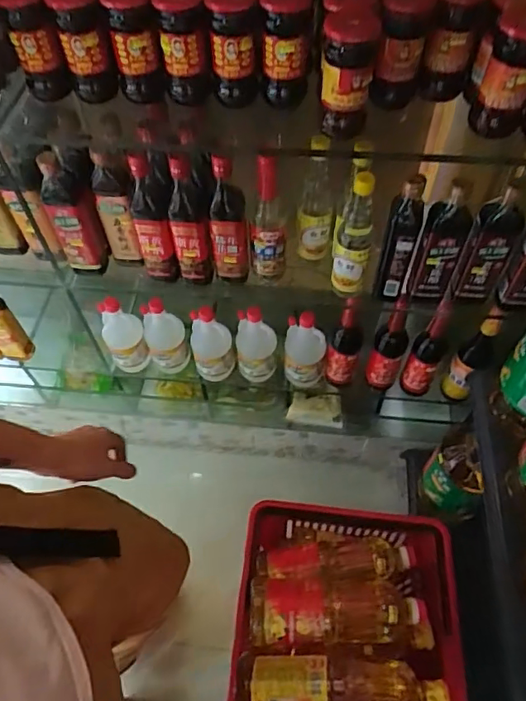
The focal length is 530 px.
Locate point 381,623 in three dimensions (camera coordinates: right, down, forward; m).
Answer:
(0.161, 0.371, 0.714)

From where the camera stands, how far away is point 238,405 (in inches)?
54.89

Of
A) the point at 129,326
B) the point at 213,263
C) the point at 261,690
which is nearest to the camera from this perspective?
the point at 261,690

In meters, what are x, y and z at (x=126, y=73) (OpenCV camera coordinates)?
(-0.191, -0.388, 0.736)

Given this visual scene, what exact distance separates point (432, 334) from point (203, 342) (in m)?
0.478

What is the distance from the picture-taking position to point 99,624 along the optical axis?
581 mm

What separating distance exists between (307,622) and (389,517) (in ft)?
0.800

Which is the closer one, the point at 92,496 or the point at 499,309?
the point at 92,496

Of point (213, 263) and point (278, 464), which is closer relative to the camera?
point (213, 263)

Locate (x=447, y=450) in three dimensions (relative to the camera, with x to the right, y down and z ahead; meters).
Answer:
(0.409, 0.221, 1.168)

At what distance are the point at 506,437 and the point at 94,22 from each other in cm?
97.5

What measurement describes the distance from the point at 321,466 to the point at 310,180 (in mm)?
972

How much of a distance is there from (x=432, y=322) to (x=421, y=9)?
54.1 centimetres

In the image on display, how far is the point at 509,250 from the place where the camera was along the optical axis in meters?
0.853

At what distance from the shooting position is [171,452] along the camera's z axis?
5.429 feet

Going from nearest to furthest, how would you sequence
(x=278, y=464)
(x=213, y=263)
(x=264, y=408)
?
(x=213, y=263)
(x=264, y=408)
(x=278, y=464)

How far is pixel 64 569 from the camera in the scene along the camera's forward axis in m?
0.544

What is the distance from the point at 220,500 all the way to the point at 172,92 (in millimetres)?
1156

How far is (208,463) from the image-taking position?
1.644 meters

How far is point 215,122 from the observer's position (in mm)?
801

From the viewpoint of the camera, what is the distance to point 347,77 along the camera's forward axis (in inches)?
25.09

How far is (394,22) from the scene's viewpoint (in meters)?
0.655

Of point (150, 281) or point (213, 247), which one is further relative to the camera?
point (150, 281)
